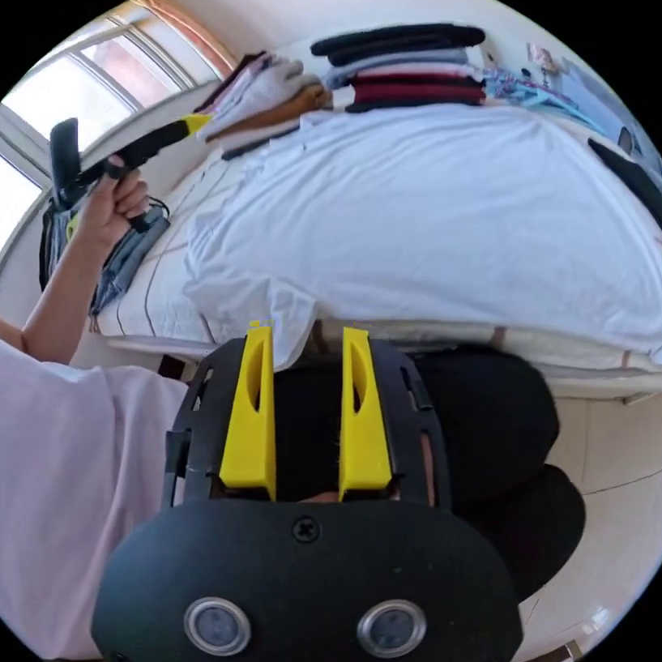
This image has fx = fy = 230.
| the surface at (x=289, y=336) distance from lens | 22 cm |
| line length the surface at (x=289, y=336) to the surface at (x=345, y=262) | 9 cm |
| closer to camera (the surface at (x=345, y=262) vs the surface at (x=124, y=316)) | the surface at (x=345, y=262) |
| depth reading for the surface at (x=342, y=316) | 21 cm |
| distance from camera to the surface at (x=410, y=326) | 21 cm |
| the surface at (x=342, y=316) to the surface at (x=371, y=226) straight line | 9 cm |
